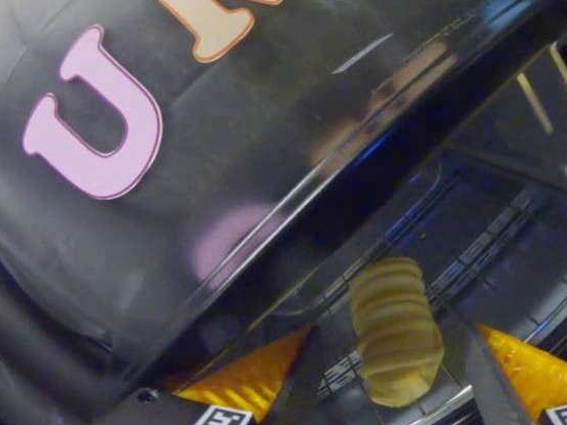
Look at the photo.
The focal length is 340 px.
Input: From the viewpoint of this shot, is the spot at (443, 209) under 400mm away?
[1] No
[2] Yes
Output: 2
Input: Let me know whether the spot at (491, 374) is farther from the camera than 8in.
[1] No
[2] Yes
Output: 1
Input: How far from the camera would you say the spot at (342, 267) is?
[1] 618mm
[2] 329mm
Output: 2
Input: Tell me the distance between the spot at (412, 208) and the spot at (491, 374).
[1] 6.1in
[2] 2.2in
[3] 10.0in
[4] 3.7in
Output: 3
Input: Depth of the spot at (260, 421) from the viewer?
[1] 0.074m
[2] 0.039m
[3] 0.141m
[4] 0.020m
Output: 1
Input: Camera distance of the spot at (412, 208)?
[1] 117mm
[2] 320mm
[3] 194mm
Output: 2
